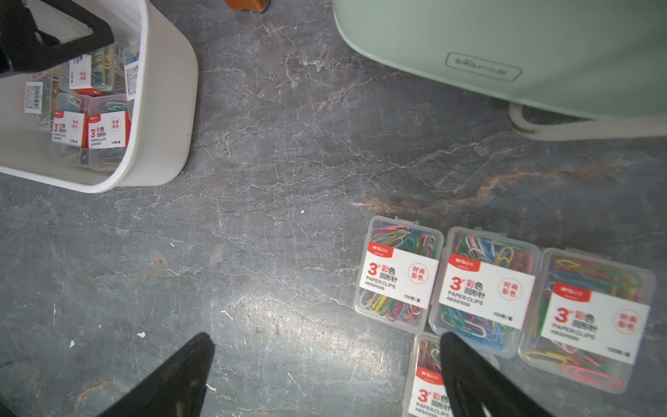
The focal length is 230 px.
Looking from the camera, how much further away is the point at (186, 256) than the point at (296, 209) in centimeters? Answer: 3.2
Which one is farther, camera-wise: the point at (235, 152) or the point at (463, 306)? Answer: point at (235, 152)
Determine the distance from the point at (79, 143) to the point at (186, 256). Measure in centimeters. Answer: 15.6
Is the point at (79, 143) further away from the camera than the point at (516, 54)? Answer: Yep.
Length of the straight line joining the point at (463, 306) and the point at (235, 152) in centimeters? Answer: 22.1
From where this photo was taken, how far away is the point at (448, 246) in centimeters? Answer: 15.7
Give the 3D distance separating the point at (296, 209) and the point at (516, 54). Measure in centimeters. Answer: 17.0
